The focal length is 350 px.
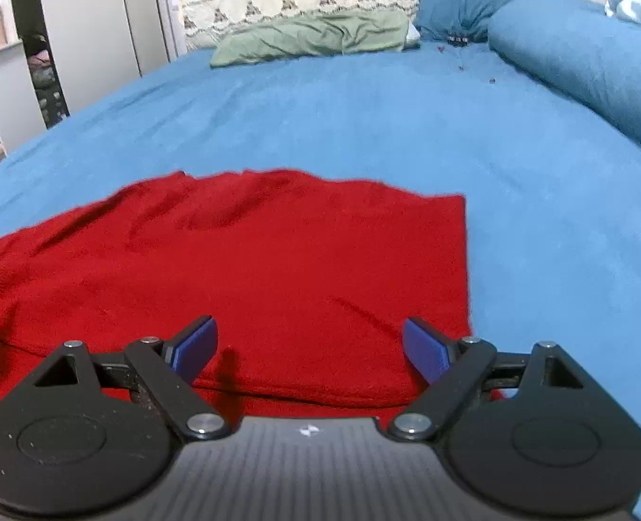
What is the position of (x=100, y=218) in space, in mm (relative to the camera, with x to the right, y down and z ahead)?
(-198, -36, 271)

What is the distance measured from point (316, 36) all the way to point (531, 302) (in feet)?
3.046

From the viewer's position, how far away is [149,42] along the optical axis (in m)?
1.230

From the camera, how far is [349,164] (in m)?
0.297

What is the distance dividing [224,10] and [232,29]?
0.098m

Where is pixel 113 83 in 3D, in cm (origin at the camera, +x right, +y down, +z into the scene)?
(-83.3, -71.2, 111.2)

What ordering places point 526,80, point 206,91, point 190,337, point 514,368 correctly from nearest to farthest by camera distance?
point 514,368
point 190,337
point 526,80
point 206,91

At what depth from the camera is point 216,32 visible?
3.861 feet

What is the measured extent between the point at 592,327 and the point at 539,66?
0.612 meters

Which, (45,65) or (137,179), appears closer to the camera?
(137,179)

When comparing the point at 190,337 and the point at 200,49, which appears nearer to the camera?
the point at 190,337

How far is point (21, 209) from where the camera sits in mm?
327

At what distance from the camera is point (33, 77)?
0.744 m

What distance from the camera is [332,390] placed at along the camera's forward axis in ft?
0.420

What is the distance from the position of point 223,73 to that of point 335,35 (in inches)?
12.59

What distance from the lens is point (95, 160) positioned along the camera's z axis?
423 millimetres

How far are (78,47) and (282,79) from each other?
3.055 feet

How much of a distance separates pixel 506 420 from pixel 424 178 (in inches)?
9.12

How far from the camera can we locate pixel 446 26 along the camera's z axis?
0.874 meters

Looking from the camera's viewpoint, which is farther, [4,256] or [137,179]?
[137,179]

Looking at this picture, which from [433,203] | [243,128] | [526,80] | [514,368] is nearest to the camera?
[514,368]

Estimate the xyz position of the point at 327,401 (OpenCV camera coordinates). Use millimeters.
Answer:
(3, 54, 127)

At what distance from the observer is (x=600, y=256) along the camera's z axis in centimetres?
16.7
